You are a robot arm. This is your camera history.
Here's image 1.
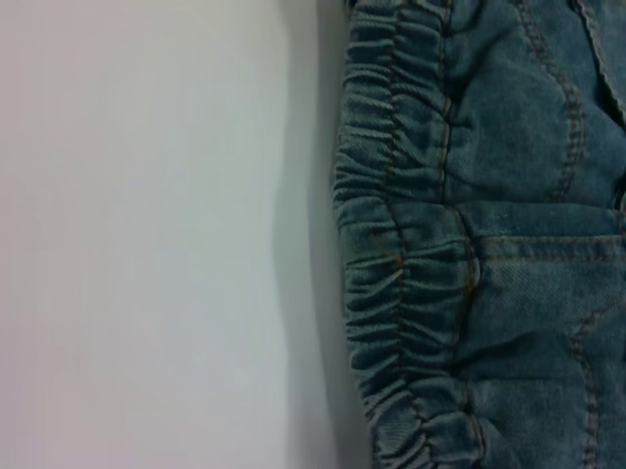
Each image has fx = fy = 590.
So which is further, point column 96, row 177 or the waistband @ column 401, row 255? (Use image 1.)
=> the waistband @ column 401, row 255
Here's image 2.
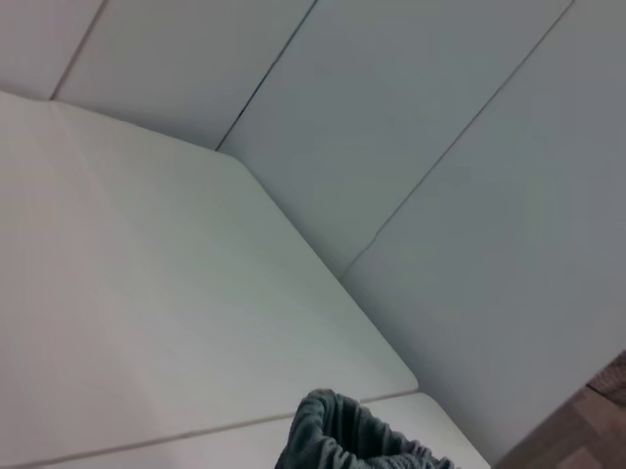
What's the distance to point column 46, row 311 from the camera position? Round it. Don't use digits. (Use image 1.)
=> seventeen centimetres
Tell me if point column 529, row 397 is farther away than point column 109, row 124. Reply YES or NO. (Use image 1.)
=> YES
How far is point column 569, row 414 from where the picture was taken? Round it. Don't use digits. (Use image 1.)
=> twenty-one centimetres
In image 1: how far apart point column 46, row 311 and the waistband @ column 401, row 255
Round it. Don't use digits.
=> twelve centimetres
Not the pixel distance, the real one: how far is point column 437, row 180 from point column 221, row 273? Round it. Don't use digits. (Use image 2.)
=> thirty-seven centimetres
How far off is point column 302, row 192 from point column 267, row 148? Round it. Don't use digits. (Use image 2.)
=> eleven centimetres
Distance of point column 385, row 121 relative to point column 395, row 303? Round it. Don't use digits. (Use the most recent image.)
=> thirty centimetres
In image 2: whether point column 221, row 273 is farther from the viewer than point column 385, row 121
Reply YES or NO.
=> NO
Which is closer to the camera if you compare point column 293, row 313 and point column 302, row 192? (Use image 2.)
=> point column 293, row 313
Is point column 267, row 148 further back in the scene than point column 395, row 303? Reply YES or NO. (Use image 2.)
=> YES
